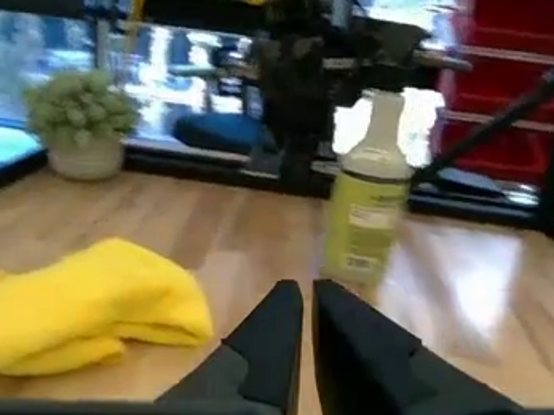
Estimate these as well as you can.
Imagine someone sliding the yellow-green label over to the microfiber cloth at (40, 321). Right or left, in the image?
left
Relative to the yellow-green label, is the microfiber cloth at (40, 321) up or down in the image?
down
Is the yellow-green label too wide to fit in the gripper, which opens to 0.2 metres? Reply YES or NO.
NO
With respect to the camera, is the microfiber cloth at (40, 321) moved farther or closer when it's brought to the yellow-green label?
farther
